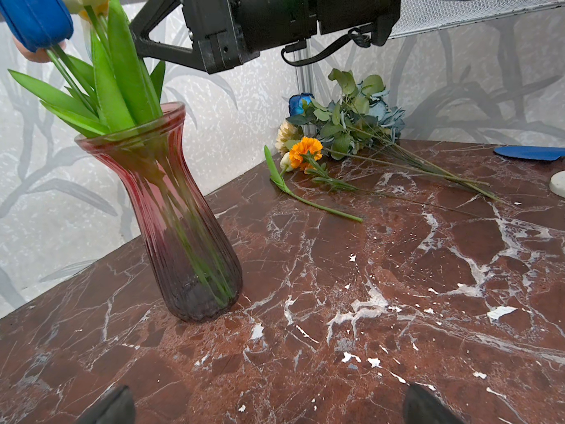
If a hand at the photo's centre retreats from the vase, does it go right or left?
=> Right
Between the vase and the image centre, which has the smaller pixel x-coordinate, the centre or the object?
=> The object
